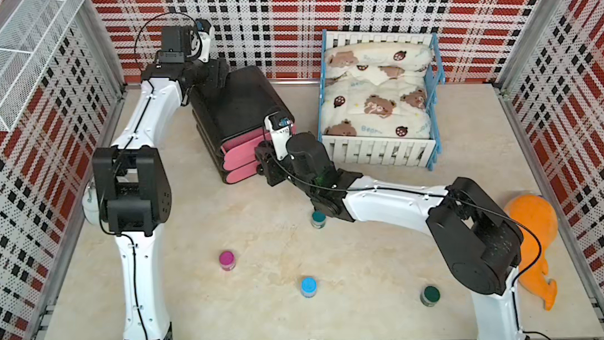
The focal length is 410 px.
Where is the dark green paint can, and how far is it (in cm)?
(430, 296), 81.8 cm
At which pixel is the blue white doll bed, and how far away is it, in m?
(381, 93), 1.085 m
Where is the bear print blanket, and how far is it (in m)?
(372, 88), 1.103 m
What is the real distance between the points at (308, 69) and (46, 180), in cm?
75.6
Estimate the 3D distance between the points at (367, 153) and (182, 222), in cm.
47.9
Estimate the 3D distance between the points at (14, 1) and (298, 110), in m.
0.697
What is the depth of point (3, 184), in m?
0.790
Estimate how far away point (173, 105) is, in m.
0.722
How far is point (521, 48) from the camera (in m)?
1.140
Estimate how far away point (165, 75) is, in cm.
73.8
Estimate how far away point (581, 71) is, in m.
0.953
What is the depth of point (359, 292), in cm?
85.3
